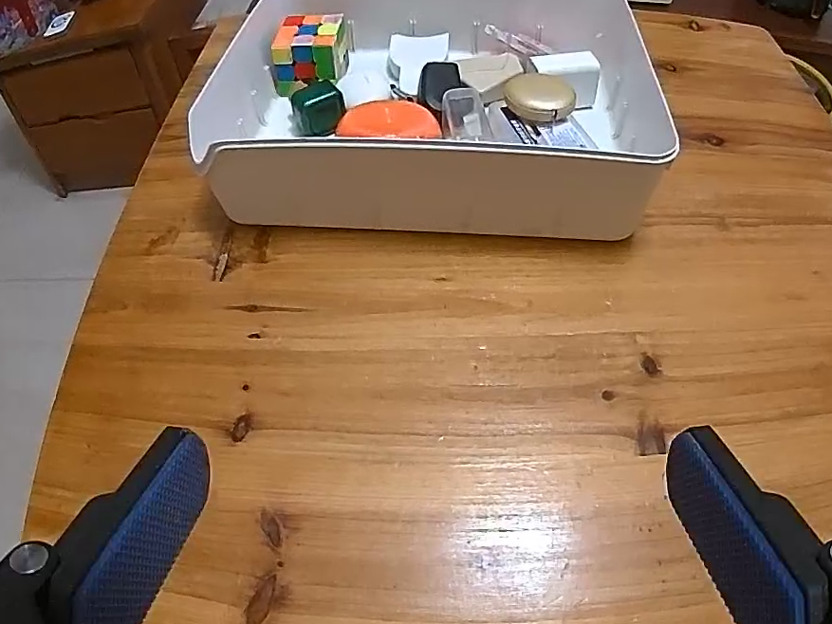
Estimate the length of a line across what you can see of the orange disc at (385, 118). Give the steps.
Actual size: about 6.9 cm
Endpoints: (341, 118), (437, 118)
Apparent size = 437 - 341 = 96 px
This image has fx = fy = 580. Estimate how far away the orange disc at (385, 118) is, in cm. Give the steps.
Distance from the camera = focal length * actual size / apparent size = 580 * 6.9 / 96 = 41.7 cm
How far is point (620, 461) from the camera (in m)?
0.29
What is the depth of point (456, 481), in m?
0.29
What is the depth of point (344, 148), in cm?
32.7
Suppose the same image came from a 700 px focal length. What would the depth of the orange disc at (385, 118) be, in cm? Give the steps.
Distance from the camera = focal length * actual size / apparent size = 700 * 6.9 / 96 = 50.3 cm
